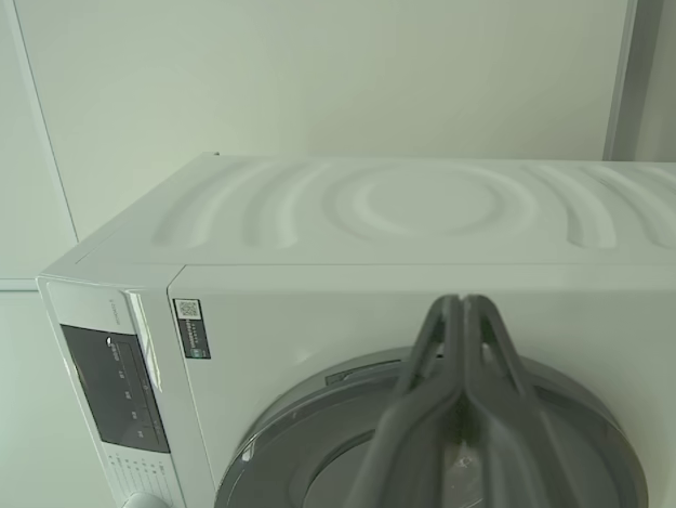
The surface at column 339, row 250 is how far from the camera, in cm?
It's about 57.6cm away.
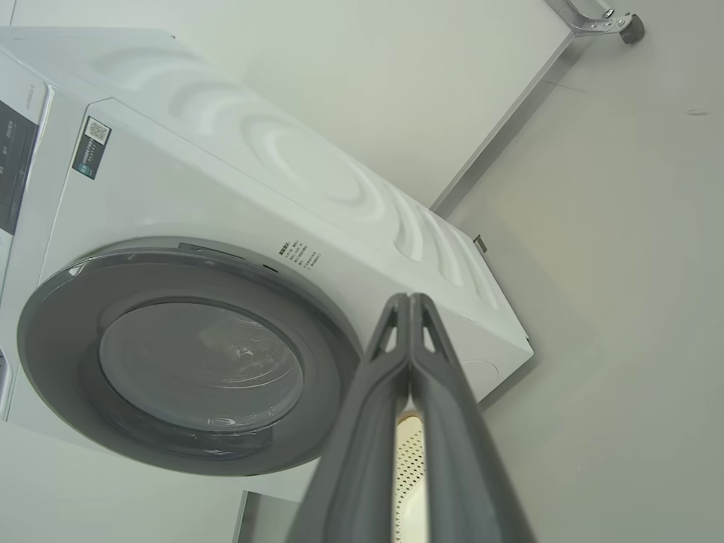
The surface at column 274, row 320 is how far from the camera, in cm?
It's about 50.7cm away.
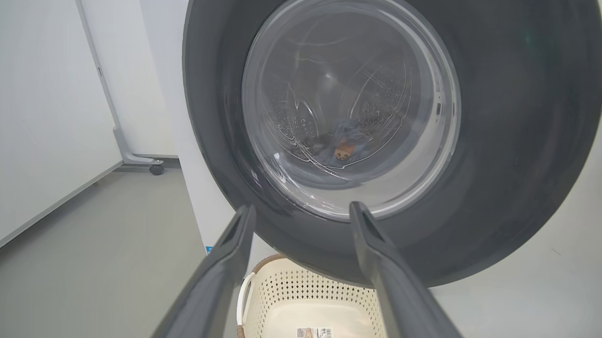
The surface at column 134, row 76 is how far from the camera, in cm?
It's about 88.6cm away.
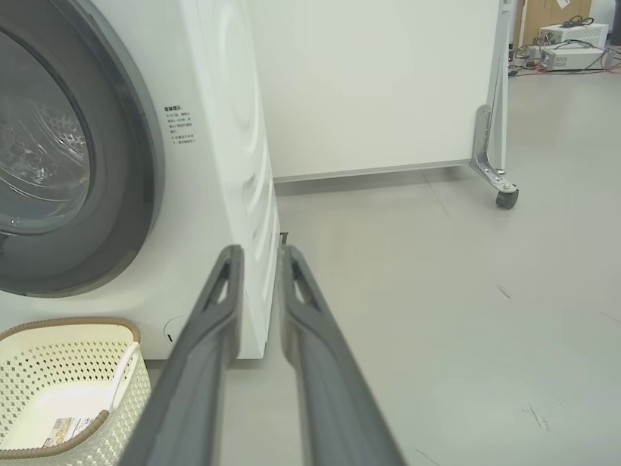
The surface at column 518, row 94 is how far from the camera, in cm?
It's about 200.8cm away.
